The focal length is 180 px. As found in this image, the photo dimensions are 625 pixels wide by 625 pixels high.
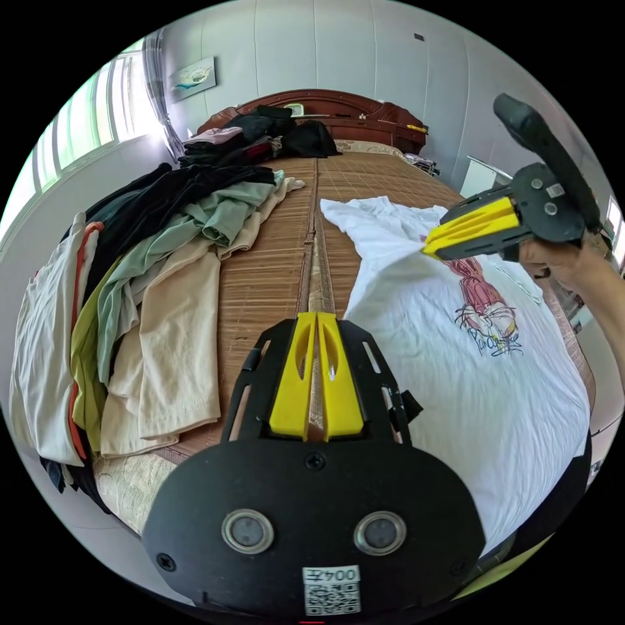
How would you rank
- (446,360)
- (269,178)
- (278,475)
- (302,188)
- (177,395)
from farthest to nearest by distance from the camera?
(302,188) → (269,178) → (446,360) → (177,395) → (278,475)

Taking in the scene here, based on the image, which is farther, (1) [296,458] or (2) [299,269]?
(2) [299,269]

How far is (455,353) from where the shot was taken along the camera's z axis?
228mm

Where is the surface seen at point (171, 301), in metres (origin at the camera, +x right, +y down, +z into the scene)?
(-0.250, -0.032, 0.264)

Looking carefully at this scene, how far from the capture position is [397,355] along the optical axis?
231mm

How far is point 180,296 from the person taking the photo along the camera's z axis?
277 mm

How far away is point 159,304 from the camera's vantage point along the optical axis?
24.9cm

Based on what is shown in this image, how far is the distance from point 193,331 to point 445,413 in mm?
375

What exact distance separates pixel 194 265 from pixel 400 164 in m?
1.718

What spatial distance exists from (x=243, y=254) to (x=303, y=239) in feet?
0.452

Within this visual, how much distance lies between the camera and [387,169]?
0.926 meters

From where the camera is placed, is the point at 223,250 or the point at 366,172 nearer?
the point at 223,250

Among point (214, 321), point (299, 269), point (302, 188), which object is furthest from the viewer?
point (302, 188)

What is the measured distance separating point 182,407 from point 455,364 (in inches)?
14.64

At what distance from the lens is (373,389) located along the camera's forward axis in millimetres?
74

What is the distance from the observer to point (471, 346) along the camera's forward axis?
0.233 meters

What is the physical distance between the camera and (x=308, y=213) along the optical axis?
46.7cm

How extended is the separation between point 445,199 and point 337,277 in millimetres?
854

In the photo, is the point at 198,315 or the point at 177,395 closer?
the point at 177,395

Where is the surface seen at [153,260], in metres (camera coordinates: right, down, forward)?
(-0.304, -0.113, 0.257)

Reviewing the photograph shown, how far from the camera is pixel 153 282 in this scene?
23.9cm

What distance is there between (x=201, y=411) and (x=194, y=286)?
0.230 metres

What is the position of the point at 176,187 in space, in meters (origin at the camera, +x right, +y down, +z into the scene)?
(-0.335, -0.322, 0.300)
